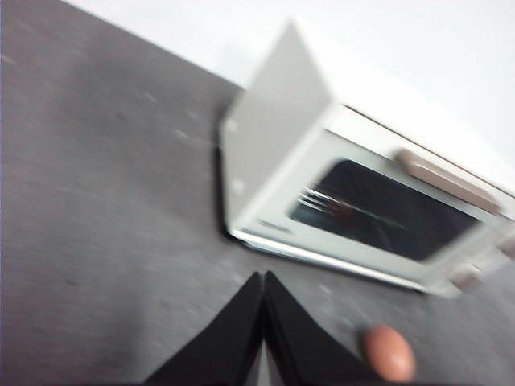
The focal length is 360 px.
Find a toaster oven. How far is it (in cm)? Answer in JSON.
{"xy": [351, 174], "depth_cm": 33.9}
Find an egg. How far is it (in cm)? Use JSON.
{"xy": [389, 353], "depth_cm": 37.5}
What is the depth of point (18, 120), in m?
0.36
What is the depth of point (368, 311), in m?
0.45
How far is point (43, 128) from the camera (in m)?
0.37
